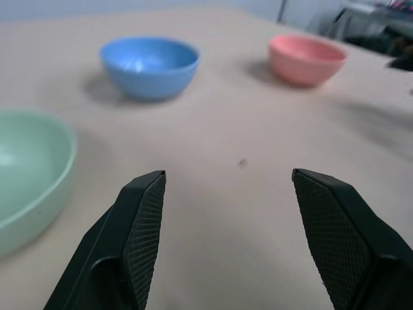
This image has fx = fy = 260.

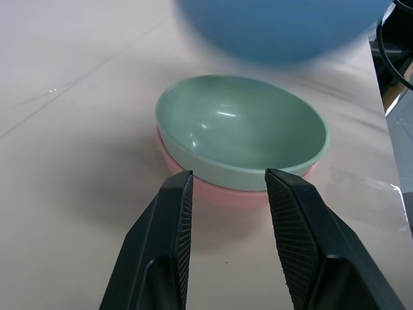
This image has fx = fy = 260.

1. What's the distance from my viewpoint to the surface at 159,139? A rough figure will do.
20 centimeters
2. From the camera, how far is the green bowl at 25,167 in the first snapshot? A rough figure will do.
23 centimeters
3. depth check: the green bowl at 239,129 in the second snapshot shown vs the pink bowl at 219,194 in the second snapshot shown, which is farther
the green bowl
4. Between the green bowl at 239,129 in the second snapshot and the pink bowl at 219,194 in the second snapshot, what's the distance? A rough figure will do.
10 centimeters
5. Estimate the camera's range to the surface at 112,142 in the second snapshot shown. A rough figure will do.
26 centimeters
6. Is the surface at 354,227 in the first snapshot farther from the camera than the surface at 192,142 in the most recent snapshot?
no
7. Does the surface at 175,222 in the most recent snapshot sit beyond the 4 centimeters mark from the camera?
yes
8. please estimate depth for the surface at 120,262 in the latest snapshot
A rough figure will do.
6 centimeters
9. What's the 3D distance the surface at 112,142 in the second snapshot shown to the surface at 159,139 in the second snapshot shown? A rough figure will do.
9 centimeters
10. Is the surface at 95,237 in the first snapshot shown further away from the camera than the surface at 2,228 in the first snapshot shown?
no
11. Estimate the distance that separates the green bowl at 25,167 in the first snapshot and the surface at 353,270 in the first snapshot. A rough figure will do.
26 centimeters
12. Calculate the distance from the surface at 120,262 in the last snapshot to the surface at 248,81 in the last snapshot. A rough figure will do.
22 centimeters
